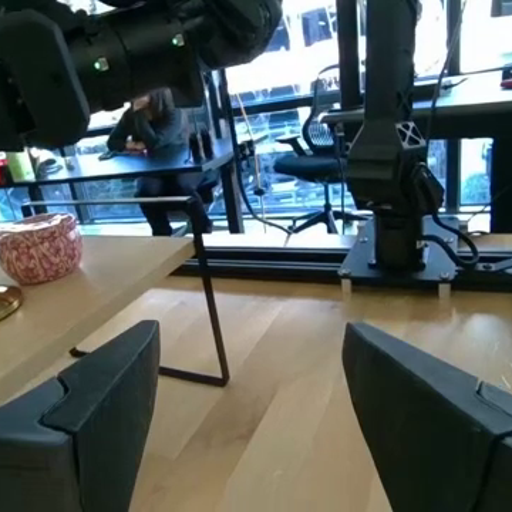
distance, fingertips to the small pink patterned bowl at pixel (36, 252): 263 mm
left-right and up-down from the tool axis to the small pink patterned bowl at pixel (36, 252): 136 mm to the left, then 53 mm down
